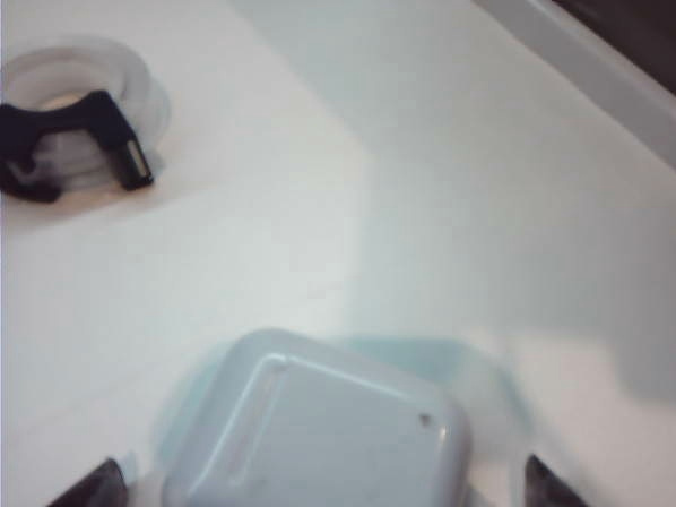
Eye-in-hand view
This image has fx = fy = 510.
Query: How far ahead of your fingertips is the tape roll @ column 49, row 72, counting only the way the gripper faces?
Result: I'd say 9.0 centimeters.
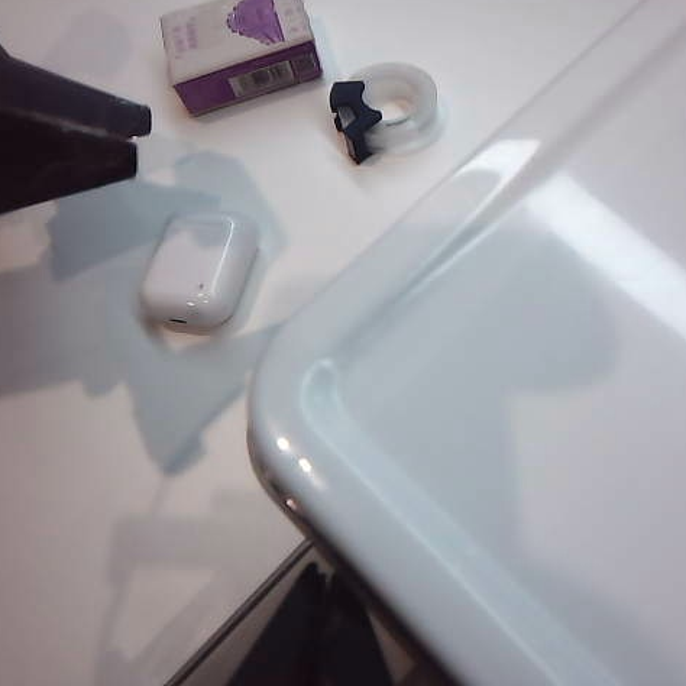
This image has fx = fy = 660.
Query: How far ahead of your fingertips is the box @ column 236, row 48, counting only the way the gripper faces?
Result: I'd say 28.6 centimeters.
